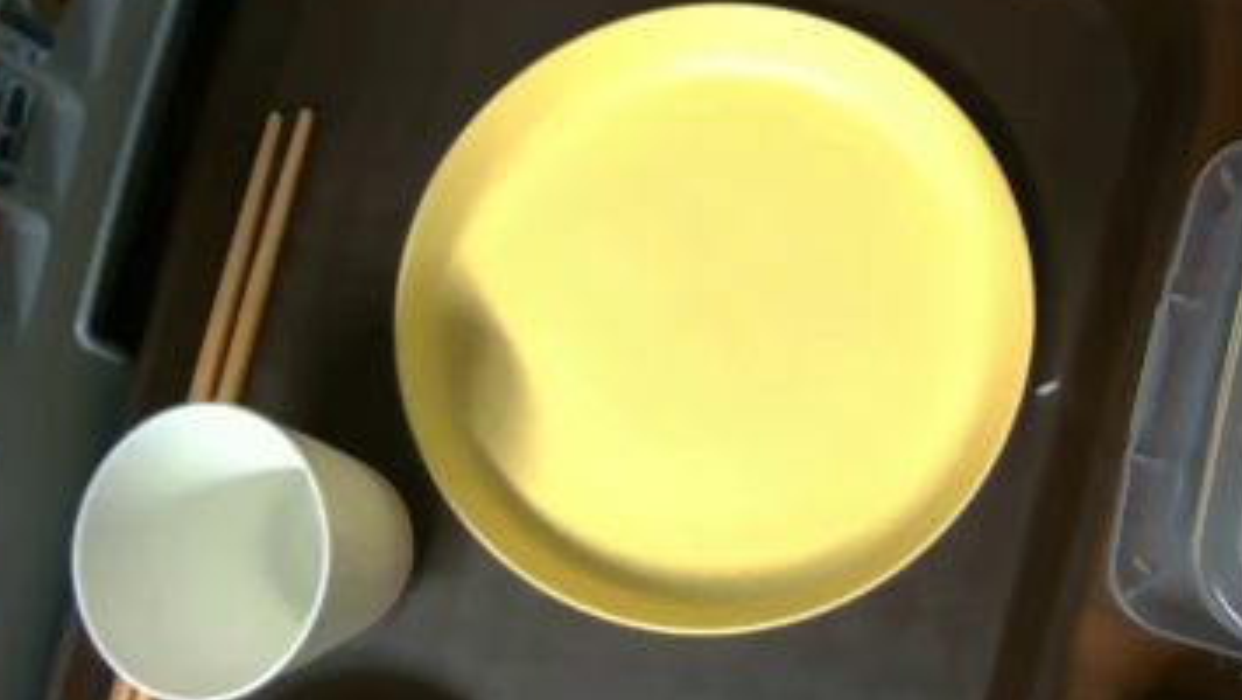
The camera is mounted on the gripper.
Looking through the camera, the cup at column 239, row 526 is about 34.8 cm away.
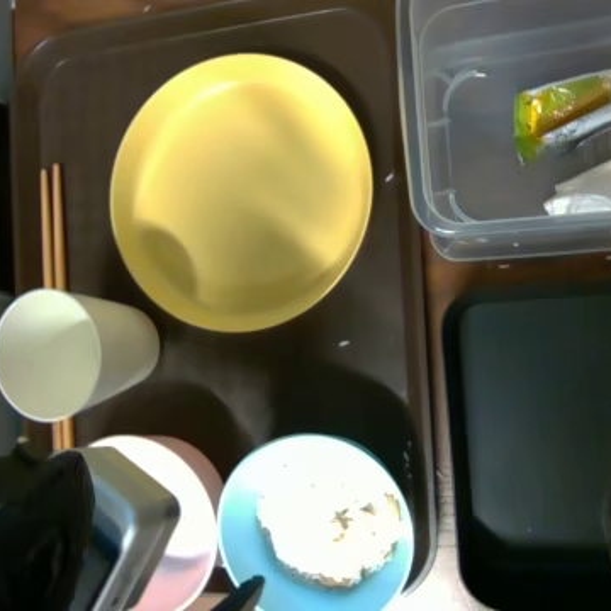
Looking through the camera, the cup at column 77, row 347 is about 32.4 cm away.
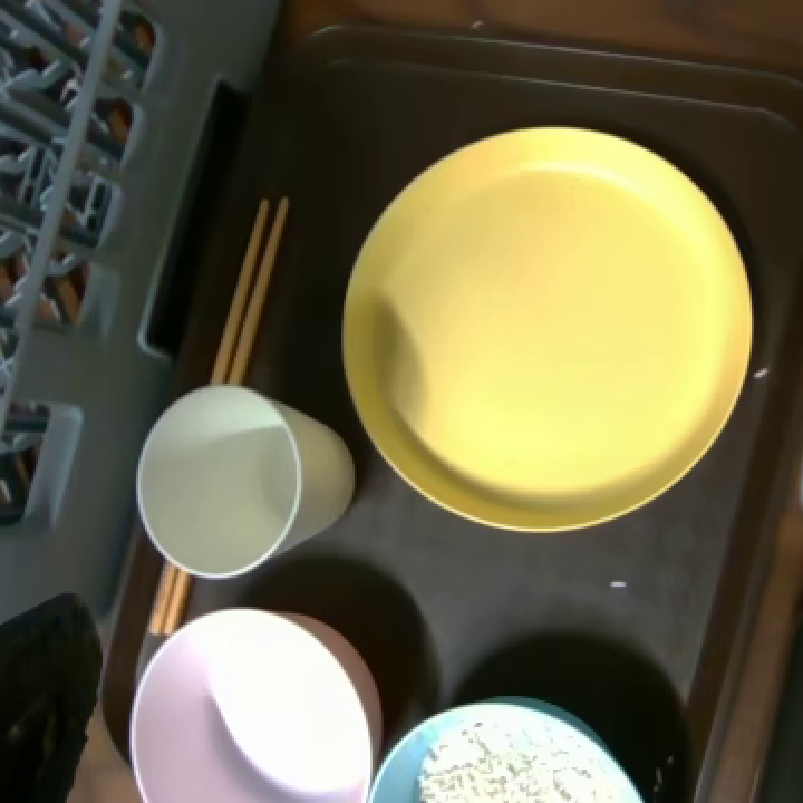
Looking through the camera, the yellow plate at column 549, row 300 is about 34.5 cm away.
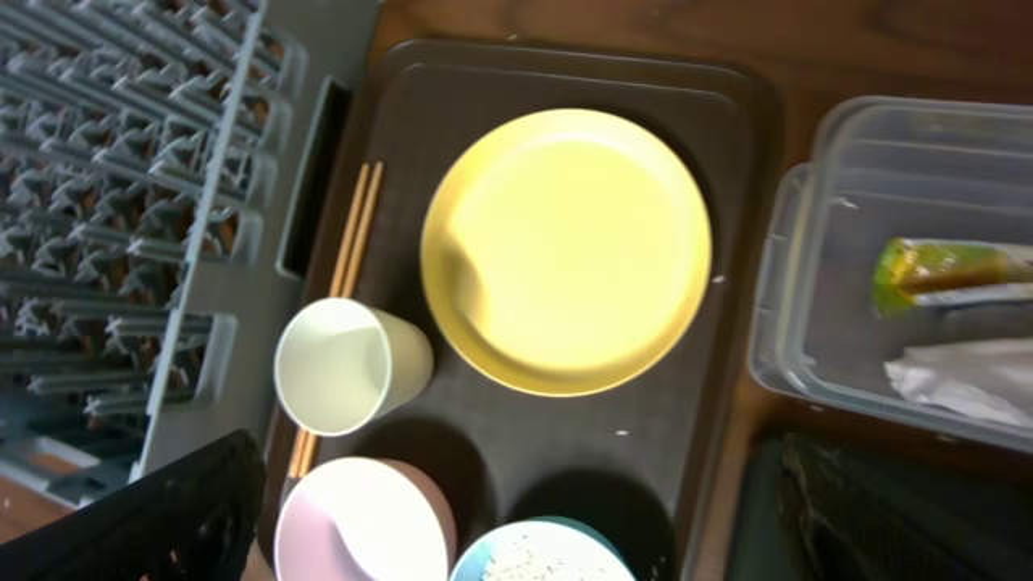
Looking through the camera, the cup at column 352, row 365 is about 35.4 cm away.
